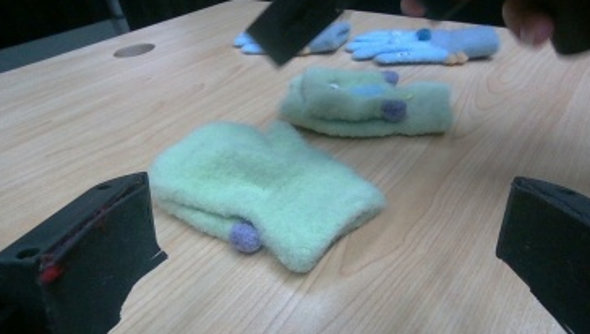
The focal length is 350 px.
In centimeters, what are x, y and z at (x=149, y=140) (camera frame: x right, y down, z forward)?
(-10.6, -1.9, 25.6)

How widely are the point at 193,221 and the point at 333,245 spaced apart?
0.233 feet

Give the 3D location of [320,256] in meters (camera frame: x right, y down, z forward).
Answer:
(0.011, 0.039, 0.151)

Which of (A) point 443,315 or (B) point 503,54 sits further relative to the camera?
(B) point 503,54

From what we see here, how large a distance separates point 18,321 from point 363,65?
32.1 cm

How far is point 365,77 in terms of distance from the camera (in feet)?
0.849

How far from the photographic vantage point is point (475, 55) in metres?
0.322

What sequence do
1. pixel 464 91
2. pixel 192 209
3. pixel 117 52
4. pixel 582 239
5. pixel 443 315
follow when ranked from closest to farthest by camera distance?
pixel 582 239 < pixel 443 315 < pixel 192 209 < pixel 464 91 < pixel 117 52

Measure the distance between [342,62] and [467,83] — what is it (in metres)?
0.115

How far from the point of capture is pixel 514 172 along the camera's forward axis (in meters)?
0.196

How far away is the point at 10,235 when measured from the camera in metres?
0.187

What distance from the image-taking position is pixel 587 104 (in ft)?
0.811

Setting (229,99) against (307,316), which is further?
(229,99)

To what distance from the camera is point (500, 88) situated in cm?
27.7

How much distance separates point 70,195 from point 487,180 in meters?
0.242

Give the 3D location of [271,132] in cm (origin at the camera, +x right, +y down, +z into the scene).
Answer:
(-1.4, -2.1, 21.5)

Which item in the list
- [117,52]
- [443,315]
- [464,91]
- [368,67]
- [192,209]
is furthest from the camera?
[117,52]

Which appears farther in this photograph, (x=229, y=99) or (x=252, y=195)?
(x=229, y=99)

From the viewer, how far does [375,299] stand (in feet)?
0.463

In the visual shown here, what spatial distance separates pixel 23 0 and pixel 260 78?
4.956ft

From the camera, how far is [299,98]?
241mm

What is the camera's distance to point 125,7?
140.8 cm

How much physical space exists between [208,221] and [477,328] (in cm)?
12.4
